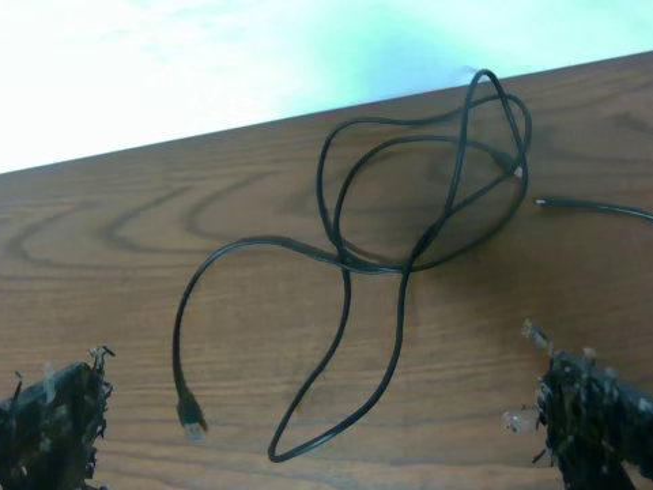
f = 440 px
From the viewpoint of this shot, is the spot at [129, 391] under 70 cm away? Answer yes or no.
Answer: yes
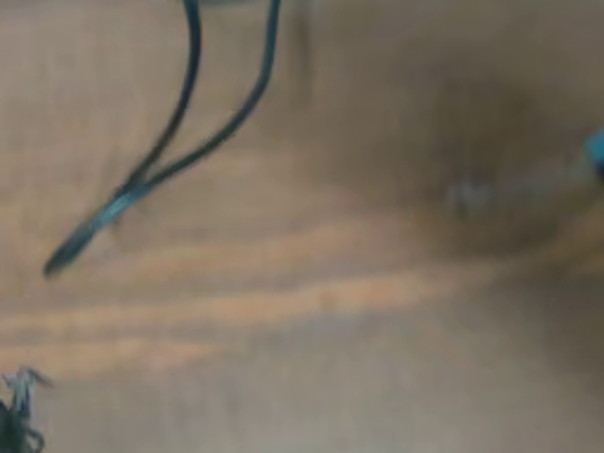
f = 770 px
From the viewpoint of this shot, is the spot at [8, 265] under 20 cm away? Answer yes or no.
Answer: no
